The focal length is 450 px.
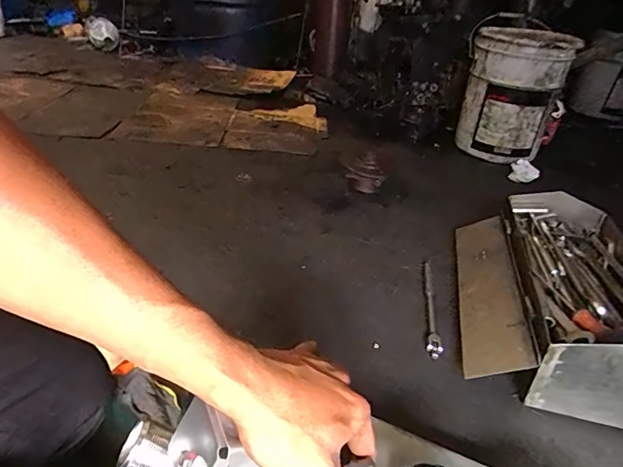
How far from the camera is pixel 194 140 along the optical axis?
1386 mm

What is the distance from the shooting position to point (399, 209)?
115.0 cm

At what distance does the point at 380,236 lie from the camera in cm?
102.5

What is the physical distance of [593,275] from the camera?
31.39 inches

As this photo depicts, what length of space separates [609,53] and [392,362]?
178.9cm

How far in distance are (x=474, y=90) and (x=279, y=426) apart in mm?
1396

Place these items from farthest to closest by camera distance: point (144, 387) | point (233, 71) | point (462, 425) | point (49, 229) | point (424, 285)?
1. point (233, 71)
2. point (424, 285)
3. point (462, 425)
4. point (144, 387)
5. point (49, 229)

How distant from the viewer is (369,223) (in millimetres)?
1073

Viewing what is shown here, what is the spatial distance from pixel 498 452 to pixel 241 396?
0.468 m

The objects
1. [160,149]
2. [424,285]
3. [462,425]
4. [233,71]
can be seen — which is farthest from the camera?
[233,71]

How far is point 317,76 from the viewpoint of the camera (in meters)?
1.974

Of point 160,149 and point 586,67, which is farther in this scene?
point 586,67

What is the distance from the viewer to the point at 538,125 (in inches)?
54.70

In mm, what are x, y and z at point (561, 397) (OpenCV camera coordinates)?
(346, 228, 620)

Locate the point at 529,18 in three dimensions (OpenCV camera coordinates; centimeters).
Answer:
(74.3, -73.2, 152.6)

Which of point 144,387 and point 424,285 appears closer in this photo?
point 144,387

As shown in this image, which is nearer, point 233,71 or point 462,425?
point 462,425

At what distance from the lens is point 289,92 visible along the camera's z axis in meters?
1.836

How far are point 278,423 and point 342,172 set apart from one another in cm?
96.2

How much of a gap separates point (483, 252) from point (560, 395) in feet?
1.121

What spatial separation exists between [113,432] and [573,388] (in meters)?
0.590

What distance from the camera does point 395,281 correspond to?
873 millimetres

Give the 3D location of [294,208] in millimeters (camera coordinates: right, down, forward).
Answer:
(-41, -61, 1083)
